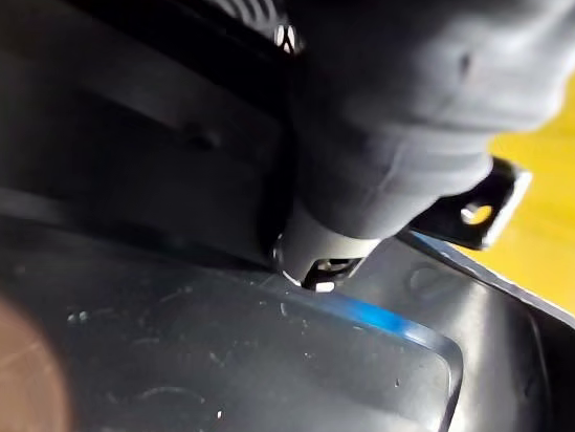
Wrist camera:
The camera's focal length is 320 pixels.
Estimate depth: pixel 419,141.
I'd say 6.6 centimetres.
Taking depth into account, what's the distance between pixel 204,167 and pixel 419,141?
It's about 8.5 centimetres.
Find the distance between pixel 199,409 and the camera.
Close to 13.3 centimetres.
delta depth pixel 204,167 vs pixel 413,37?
Pixel 204,167 sits 7.3 centimetres further back.
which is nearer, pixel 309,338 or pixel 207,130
Pixel 207,130.
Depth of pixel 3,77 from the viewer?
It's about 10.4 centimetres away.
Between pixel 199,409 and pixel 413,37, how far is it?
Approximately 14.8 centimetres.
